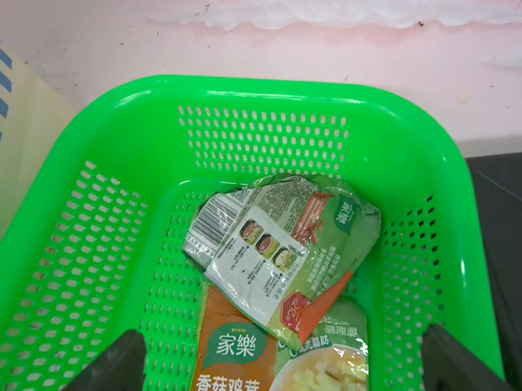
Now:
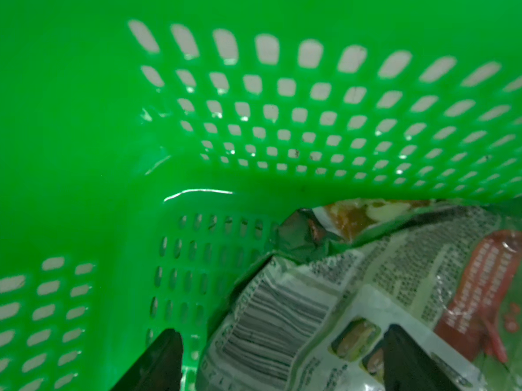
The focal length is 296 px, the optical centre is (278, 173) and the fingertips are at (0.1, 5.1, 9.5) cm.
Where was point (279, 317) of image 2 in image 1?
[217, 214]
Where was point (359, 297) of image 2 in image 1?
[251, 210]
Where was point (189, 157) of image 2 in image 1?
[191, 163]
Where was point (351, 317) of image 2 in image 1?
[248, 218]
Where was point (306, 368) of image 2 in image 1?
[229, 242]
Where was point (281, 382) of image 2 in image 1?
[216, 243]
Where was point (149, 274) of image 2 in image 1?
[168, 218]
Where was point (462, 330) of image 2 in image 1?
[301, 233]
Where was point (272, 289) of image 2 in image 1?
[215, 201]
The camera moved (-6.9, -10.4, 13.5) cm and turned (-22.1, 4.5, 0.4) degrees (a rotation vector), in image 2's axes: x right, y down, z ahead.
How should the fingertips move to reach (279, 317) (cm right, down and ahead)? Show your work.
Match in image 1: (217, 214)
Lens distortion: small
With the camera's turn undone = (217, 214) rotated by (22.1, -4.5, -0.4) degrees = (190, 98)
Disparity in y = 98 - 317 = -219 px
Pixels from centre = 98 - 173 = -75 px
Depth = (focal length * move down - pixels from centre * move ahead) / disparity = (296 * (-10.4) - (-75) * 13.5) / (-219) = (-3078.4 - (-1012.5)) / (-219) = -2065.9 / (-219) = 9.4 cm
Right of the camera: about 0.0 cm
Down from the camera: about 4.3 cm
Offset = (right, down, depth) - fingertips = (0.0, 4.3, 9.4) - (0.1, 5.1, 9.5) = (-0.1, -0.8, -0.1) cm
Is that point where the fingertips would close? yes
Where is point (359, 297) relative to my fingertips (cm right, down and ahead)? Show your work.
Match in image 1: (251, 210)
Lens distortion: small
With the camera's turn undone = (251, 210) rotated by (22.1, -4.5, -0.4) degrees = (226, 94)
Disparity in y = 94 - 297 = -203 px
Pixels from centre = 94 - 173 = -79 px
Depth = (focal length * move down - pixels from centre * move ahead) / disparity = (296 * (-10.4) - (-79) * 13.5) / (-203) = (-3078.4 - (-1066.5)) / (-203) = -2011.9 / (-203) = 9.9 cm
Right of the camera: about 2.7 cm
Down from the camera: about 3.9 cm
Offset = (right, down, depth) - fingertips = (2.7, 3.9, 9.9) - (0.1, 5.1, 9.5) = (2.6, -1.2, 0.4) cm
Is that point where the fingertips would close? maybe
